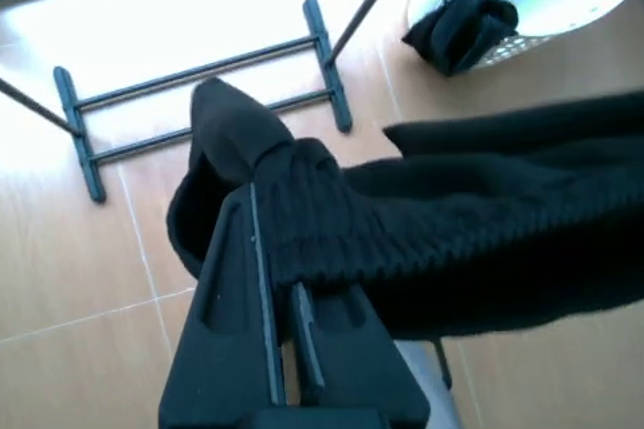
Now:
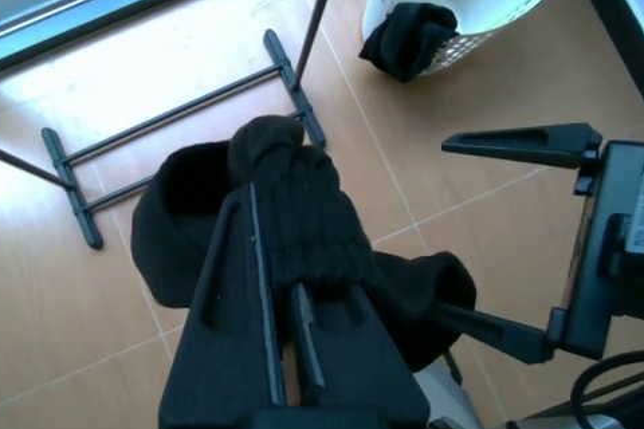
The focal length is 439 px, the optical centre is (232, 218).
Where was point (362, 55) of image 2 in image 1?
[406, 39]
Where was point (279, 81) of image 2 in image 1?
[313, 53]
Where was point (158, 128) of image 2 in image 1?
[179, 84]
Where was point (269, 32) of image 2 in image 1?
out of view
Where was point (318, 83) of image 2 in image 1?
[353, 62]
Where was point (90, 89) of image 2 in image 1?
[111, 30]
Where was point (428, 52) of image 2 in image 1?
[481, 48]
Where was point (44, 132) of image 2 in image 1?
[57, 71]
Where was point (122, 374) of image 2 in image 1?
[111, 333]
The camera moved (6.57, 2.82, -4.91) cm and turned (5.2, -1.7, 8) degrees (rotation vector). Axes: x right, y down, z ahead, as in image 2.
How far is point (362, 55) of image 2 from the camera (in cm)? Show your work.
Match in image 1: (406, 39)
Lens distortion: small
Without the rotation = (406, 39) rotated by (-5.2, 1.7, -8) degrees = (392, 60)
Disparity in x = 392 - 362 = 30 px
Pixels from centre = 392 - 232 = 160 px
Depth = (focal length * move right - pixels from centre * move ahead) / disparity = (439 * 6.57 - 160 * (-4.91)) / 30 = (2884.23 - (-785.6)) / 30 = 3669.83 / 30 = 122.3 cm
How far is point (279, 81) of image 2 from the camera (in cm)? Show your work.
Match in image 1: (313, 53)
Lens distortion: small
Without the rotation = (313, 53) rotated by (-5.2, 1.7, -8) degrees = (303, 86)
Disparity in x = 303 - 279 = 24 px
Pixels from centre = 303 - 232 = 71 px
Depth = (focal length * move right - pixels from centre * move ahead) / disparity = (439 * 6.57 - 71 * (-4.91)) / 24 = (2884.23 - (-348.61)) / 24 = 3232.84 / 24 = 134.7 cm
